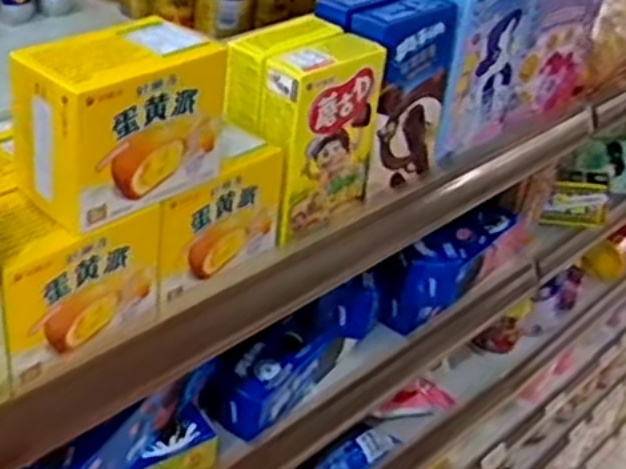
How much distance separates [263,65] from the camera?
1.913 ft

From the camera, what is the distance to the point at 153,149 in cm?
48.5

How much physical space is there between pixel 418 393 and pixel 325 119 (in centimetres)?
49.9

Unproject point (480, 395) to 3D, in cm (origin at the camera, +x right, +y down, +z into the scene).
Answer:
(19.8, 19.1, 108.7)

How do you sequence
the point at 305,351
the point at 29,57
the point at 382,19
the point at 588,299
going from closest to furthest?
the point at 29,57 → the point at 382,19 → the point at 305,351 → the point at 588,299

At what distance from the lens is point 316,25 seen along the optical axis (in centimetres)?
63.4

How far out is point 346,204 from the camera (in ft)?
2.211

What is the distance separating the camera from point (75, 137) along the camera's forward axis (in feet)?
1.431

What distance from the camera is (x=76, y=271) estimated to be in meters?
0.478

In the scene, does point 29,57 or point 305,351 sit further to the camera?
point 305,351

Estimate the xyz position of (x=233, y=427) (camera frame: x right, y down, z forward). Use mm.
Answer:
(-68, 162, 744)

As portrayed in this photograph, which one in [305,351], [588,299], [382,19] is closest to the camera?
[382,19]

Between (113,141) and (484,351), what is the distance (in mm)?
834

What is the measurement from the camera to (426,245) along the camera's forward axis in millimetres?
826

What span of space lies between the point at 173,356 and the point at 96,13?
58.7cm

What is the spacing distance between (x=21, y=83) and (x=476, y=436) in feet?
3.403

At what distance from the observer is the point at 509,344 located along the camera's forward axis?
1208mm

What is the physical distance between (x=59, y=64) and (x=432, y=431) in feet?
2.313

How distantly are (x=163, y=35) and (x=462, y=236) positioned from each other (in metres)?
0.550

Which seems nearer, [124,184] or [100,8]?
[124,184]

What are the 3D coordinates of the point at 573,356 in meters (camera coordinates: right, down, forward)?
(0.443, 0.207, 1.572)

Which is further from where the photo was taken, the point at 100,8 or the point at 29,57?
the point at 100,8

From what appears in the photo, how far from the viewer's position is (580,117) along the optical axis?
3.057 feet
